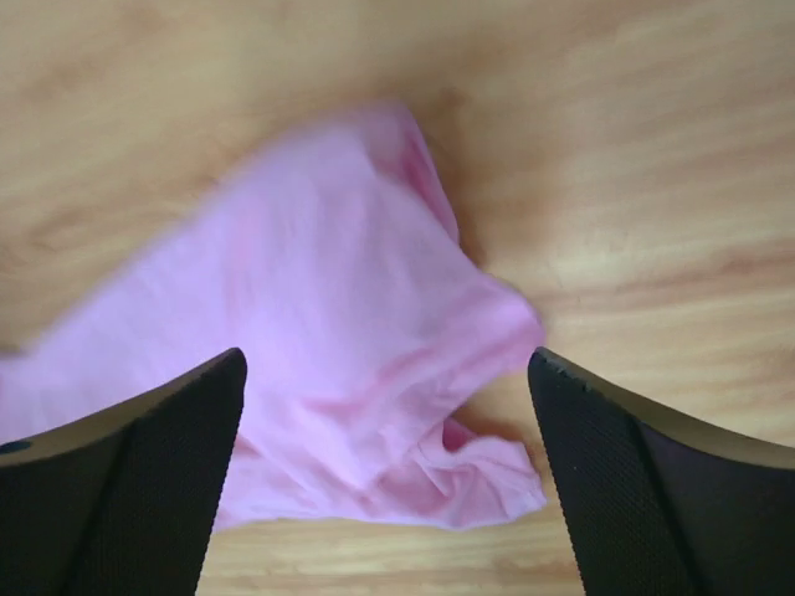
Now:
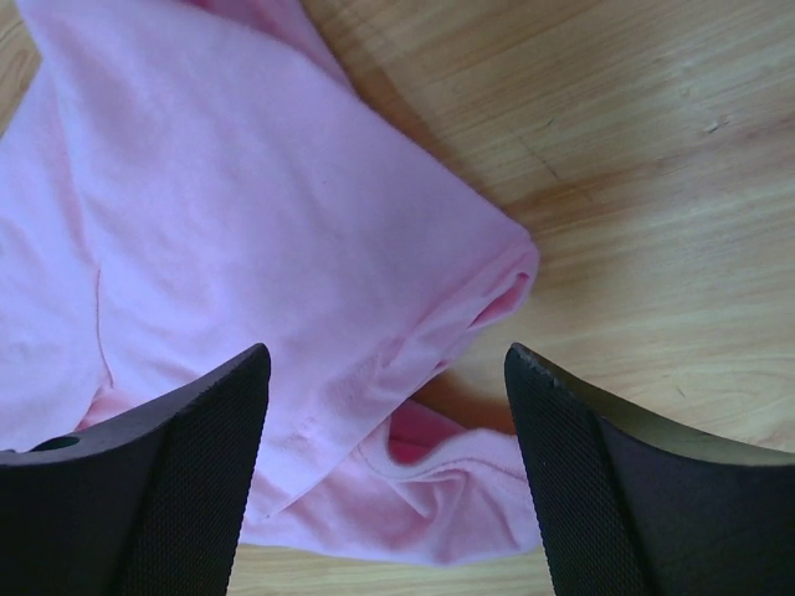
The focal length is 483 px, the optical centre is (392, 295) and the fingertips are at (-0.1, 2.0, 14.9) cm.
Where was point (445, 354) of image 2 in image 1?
[481, 381]
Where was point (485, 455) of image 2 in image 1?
[490, 454]
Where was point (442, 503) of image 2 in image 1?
[459, 486]
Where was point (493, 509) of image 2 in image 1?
[493, 492]
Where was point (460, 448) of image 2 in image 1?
[475, 449]
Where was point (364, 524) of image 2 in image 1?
[402, 499]
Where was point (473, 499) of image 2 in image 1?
[480, 484]
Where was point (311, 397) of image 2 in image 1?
[388, 407]
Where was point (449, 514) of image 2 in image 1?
[462, 494]
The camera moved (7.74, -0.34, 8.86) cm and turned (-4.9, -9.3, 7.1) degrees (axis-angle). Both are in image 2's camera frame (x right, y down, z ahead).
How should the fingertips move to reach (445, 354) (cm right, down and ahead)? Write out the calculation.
In image 1: (481, 381)
Lens distortion: small
Without the rotation = (481, 381) rotated by (4.9, 9.3, -7.1) degrees = (572, 325)
Shift in x = 572 - 445 = 127 px
Pixels from centre = 572 - 392 = 180 px
Depth = (focal length * move right - pixels from centre * move ahead) / shift = (483 * 7.74 - 180 * 8.86) / 127 = (3738.42 - 1594.8) / 127 = 2143.62 / 127 = 16.9 cm
Right of the camera = (x - centre x) * depth / focal length = (445 - 392) * 16.9 / 483 = 1.9 cm
Down from the camera = (y - centre y) * depth / focal length = (354 - 295) * 16.9 / 483 = 2.1 cm
From the fingertips = (right, down, depth) - fingertips = (1.9, 2.1, 16.9) - (-0.1, 2.0, 14.9) = (2.0, 0.1, 2.0) cm
Between the fingers? maybe
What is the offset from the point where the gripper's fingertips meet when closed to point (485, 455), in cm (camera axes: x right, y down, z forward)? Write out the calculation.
In image 1: (490, 454)
Lens distortion: small
Without the rotation = (490, 454) rotated by (4.9, 9.3, -7.1) degrees = (589, 398)
Shift in x = 589 - 485 = 104 px
Pixels from centre = 589 - 392 = 197 px
Depth = (focal length * move right - pixels from centre * move ahead) / shift = (483 * 7.74 - 197 * 8.86) / 104 = (3738.42 - 1745.42) / 104 = 1993 / 104 = 19.2 cm
Right of the camera = (x - centre x) * depth / focal length = (485 - 392) * 19.2 / 483 = 3.7 cm
Down from the camera = (y - centre y) * depth / focal length = (455 - 295) * 19.2 / 483 = 6.4 cm
From the fingertips = (right, down, depth) - fingertips = (3.7, 6.4, 19.2) - (-0.1, 2.0, 14.9) = (3.8, 4.4, 4.3) cm
Between the fingers? no
